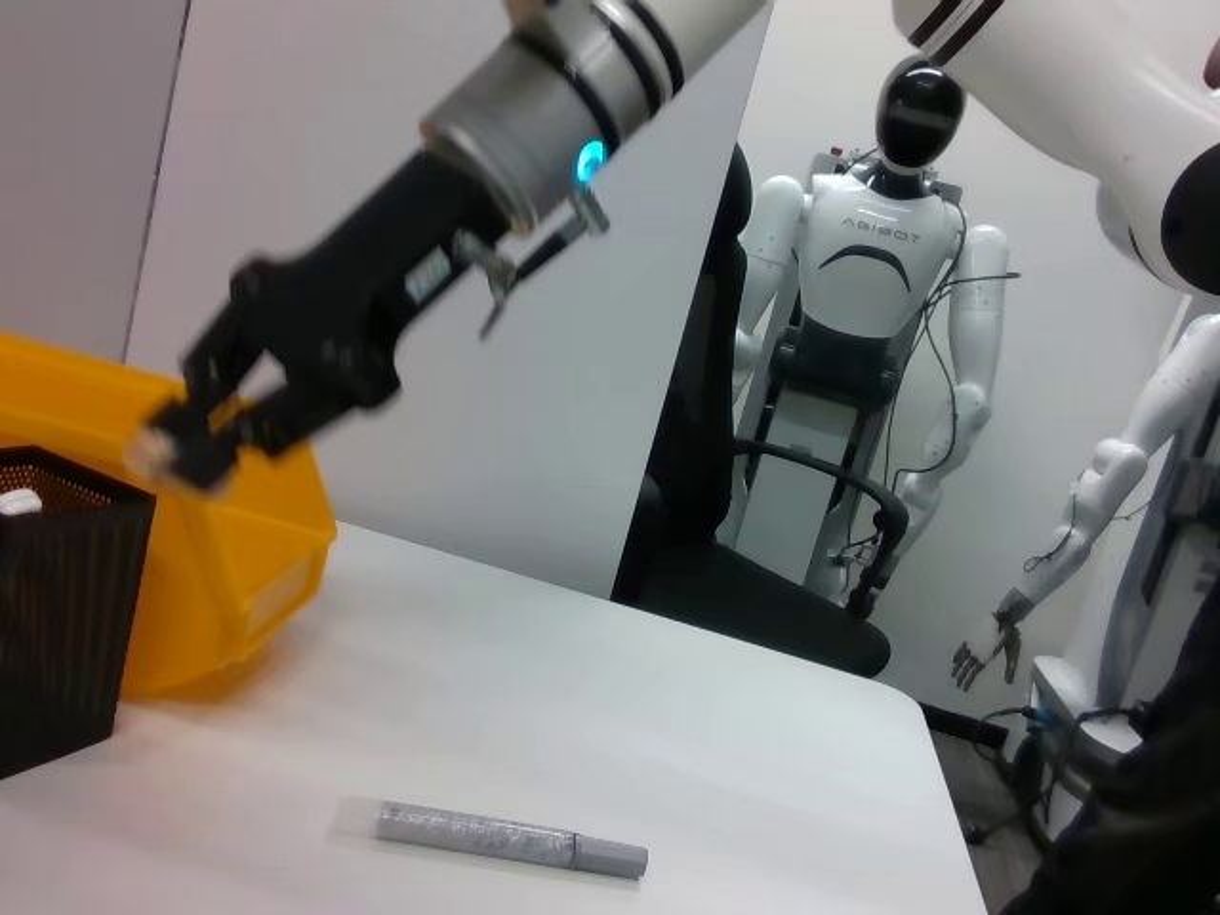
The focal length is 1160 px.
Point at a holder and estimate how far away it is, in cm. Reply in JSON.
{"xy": [58, 589], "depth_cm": 44.3}
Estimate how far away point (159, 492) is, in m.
0.503
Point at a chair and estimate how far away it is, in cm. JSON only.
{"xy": [765, 570], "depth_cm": 218.1}
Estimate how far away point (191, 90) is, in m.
0.851
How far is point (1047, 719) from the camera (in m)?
2.720
